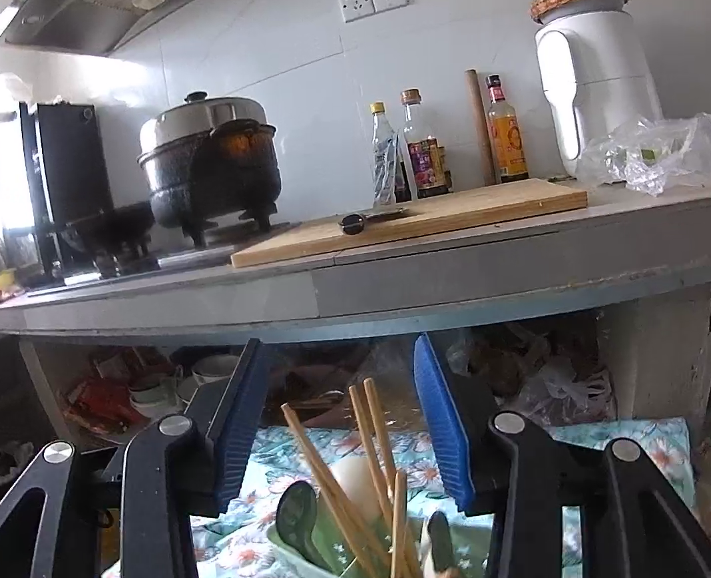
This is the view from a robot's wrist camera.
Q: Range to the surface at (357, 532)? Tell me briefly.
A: That's 9.7 inches.
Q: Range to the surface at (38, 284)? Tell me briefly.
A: That's 37.4 inches.
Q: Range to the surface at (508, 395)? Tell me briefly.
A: That's 27.7 inches.
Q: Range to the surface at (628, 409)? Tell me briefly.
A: That's 18.2 inches.
